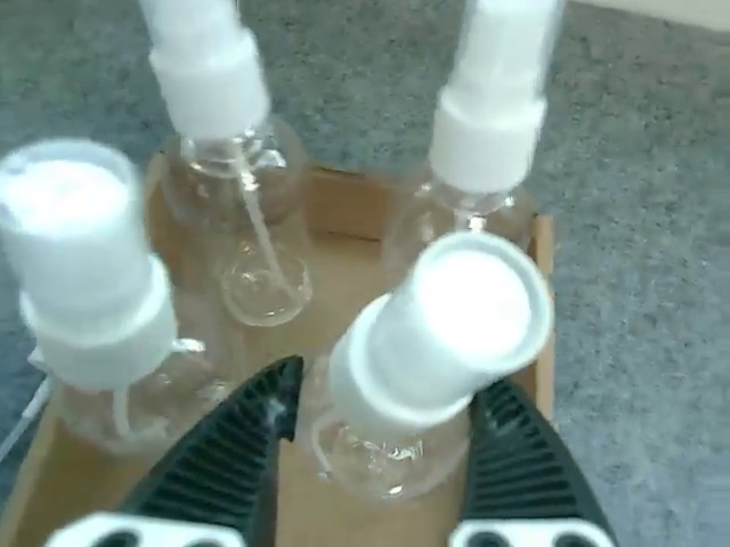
Between the surface at (207, 450) and the surface at (645, 150), the distance is 26 cm.
Judging by eye, the surface at (683, 347) is 22 cm from the camera.
A string stretched from the surface at (288, 335) to the surface at (683, 347) would measure 17 cm.
distance from the surface at (11, 120) to the surface at (208, 38) is roughly 20 cm
Between the surface at (208, 38) and the surface at (191, 171), the one closer to the camera is the surface at (208, 38).
